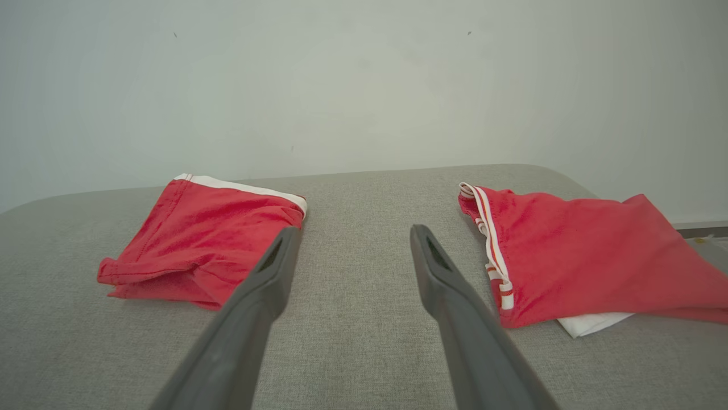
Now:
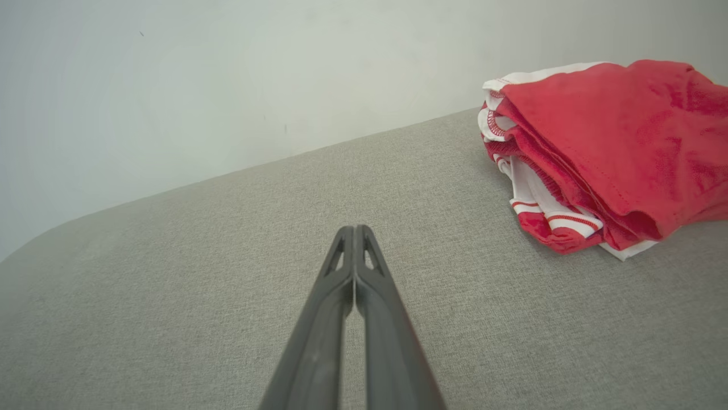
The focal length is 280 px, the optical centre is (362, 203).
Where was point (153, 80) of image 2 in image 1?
[176, 79]
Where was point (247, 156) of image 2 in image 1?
[250, 166]
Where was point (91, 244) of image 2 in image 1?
[82, 227]
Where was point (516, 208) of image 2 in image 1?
[489, 274]
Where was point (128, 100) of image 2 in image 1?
[147, 92]
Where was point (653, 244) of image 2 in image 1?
[602, 329]
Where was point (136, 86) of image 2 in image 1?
[158, 81]
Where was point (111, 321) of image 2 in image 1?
[92, 310]
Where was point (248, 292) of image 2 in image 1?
hidden
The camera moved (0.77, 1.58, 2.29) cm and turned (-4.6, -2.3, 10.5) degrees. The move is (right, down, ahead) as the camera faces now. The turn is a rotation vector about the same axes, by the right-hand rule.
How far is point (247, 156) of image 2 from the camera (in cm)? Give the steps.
Match in image 1: (250, 166)
Lens distortion: small
Corrected for the turn = (250, 166) rotated by (4.6, 2.3, -10.5) degrees = (255, 164)
Shift in x = 255 - 247 = 8 px, too small to triangulate
Depth ≈ 65.1 cm
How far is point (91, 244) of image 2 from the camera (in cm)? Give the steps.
Match in image 1: (82, 227)
Lens distortion: too large to triangulate
Depth ≈ 37.3 cm
